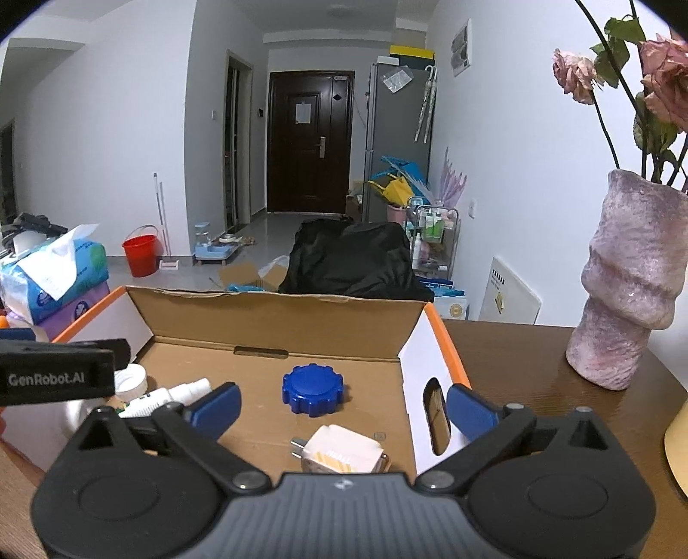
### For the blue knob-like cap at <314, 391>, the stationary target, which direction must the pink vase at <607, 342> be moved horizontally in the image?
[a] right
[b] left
[b] left

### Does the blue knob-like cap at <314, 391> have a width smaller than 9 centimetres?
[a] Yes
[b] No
[a] Yes

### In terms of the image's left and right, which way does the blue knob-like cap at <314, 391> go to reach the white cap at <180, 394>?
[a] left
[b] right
[a] left

